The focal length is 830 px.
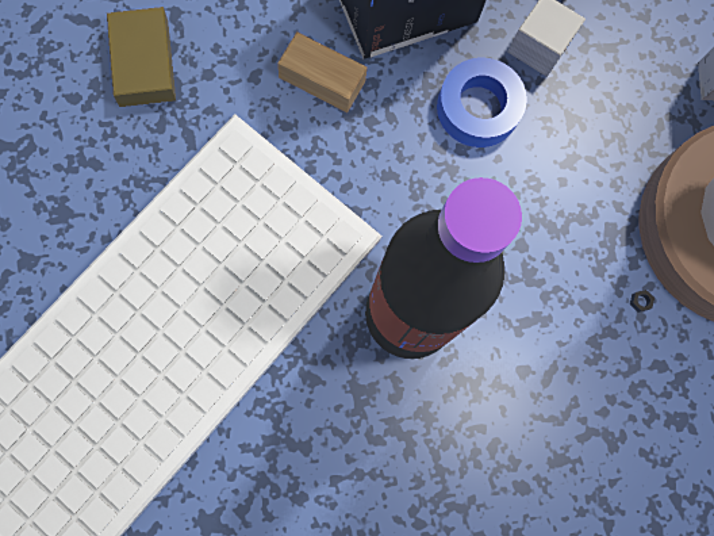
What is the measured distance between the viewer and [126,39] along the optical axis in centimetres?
55.4

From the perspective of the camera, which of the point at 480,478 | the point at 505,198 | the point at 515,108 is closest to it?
the point at 505,198

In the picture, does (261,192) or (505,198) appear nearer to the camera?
(505,198)

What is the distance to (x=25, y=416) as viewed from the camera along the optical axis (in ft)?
1.641

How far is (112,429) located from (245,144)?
0.201 m

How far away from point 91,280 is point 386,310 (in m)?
0.201

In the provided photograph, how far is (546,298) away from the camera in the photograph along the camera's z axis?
1.814 ft

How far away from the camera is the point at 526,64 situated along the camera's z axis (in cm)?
58.9

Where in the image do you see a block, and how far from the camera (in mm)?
[141,57], 552 mm

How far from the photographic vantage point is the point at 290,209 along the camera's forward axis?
542 millimetres

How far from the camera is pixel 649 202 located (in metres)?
0.549

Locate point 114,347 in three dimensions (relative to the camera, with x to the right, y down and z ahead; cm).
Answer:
(-15.2, 4.9, 51.2)

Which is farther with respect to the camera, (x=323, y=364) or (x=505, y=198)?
(x=323, y=364)

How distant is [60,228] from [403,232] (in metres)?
0.262

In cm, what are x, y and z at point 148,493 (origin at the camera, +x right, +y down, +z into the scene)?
(-12.6, 13.6, 49.8)

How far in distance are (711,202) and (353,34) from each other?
0.863 feet

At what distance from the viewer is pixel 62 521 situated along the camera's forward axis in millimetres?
488

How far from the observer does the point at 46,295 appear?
53.4 cm
